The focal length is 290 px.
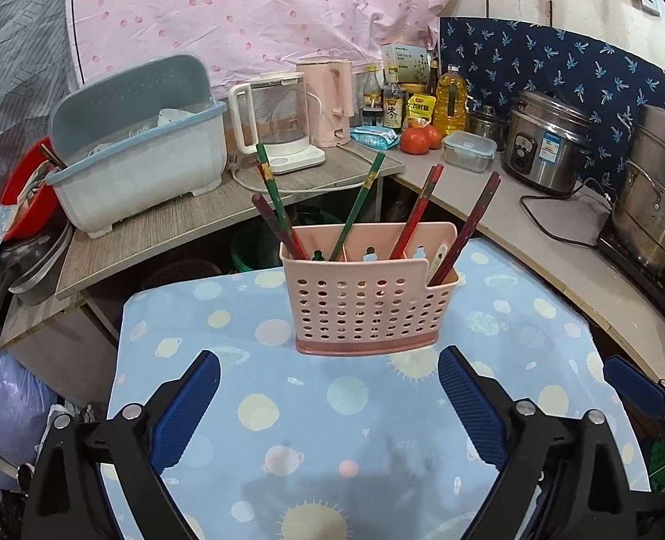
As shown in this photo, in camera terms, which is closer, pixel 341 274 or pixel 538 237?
pixel 341 274

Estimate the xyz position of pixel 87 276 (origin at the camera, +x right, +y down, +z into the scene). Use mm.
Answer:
(-437, 13, 374)

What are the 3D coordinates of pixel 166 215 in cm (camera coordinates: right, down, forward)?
(-33.6, -11.1, 50.4)

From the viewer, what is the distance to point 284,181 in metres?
0.577

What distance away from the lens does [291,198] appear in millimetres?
533

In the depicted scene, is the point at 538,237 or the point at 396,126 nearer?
the point at 538,237

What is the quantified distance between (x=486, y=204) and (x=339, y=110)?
20.97 inches

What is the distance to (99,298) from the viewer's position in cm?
47.2

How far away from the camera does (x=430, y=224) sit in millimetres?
305

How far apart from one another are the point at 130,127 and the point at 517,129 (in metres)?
1.020

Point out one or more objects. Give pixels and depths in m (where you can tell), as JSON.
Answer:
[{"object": "glass kettle", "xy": [275, 120]}, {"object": "pink perforated utensil holder", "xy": [364, 292], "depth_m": 0.282}, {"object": "pink kettle", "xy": [326, 101], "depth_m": 0.644}, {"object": "rice cooker", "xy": [545, 143], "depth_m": 0.521}, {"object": "grey dish-drainer box", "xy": [140, 152], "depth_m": 0.406}, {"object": "curved counter", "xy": [559, 255], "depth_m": 0.426}]

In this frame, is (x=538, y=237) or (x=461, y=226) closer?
(x=538, y=237)

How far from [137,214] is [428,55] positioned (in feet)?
4.040

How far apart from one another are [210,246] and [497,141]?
99.3 cm

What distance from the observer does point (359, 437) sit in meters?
0.264

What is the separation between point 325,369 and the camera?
32.9 cm

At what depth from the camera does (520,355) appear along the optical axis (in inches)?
12.55

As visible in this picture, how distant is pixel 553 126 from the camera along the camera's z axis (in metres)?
0.487
